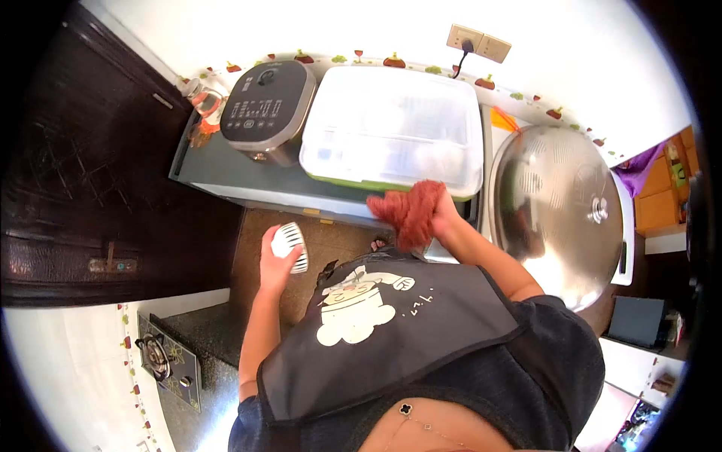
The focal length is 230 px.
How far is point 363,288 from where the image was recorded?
0.281m

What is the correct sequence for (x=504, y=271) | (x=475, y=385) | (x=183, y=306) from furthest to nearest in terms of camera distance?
(x=183, y=306) → (x=504, y=271) → (x=475, y=385)

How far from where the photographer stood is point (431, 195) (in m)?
0.417

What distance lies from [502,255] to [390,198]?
0.260 metres

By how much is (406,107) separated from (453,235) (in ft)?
1.549

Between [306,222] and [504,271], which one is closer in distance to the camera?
[504,271]

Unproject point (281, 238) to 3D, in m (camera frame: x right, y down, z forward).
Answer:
(-0.153, 0.012, 0.487)

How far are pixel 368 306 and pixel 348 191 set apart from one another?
25.69 inches

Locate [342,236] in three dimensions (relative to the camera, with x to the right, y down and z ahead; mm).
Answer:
(-62, 30, 1573)

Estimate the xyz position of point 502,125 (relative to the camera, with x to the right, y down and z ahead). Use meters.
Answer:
(0.525, -0.374, 0.620)

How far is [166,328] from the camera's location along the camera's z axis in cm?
76.6

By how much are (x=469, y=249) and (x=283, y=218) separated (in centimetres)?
141.6

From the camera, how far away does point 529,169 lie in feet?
1.577

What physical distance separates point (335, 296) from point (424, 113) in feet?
2.143

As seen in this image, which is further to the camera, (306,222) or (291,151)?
(306,222)

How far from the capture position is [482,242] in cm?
38.6

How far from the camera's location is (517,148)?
564mm

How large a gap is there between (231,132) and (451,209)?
594 mm

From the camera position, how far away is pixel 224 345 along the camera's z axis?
3.038ft

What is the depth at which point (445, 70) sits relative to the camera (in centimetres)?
55.9

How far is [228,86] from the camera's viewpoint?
73.5cm

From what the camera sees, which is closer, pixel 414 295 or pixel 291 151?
pixel 414 295

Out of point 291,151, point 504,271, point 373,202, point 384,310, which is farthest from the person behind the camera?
point 291,151
